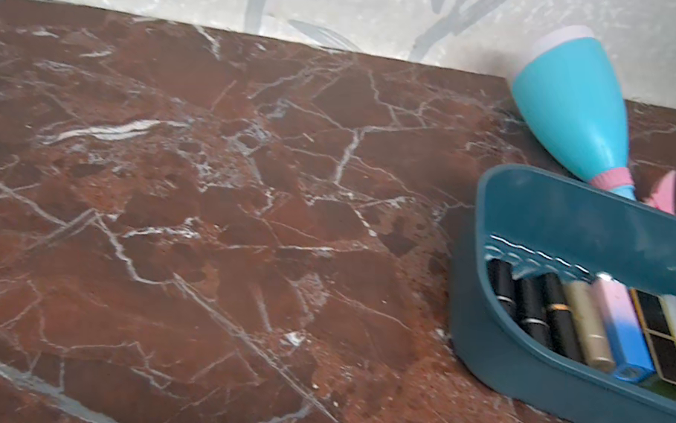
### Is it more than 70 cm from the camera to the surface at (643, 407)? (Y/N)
N

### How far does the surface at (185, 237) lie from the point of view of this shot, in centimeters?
35 cm

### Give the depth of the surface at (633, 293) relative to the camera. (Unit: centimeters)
43 cm

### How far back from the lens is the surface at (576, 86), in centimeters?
53 cm

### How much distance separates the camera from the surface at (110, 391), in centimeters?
26 cm

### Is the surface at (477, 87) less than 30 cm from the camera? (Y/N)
N

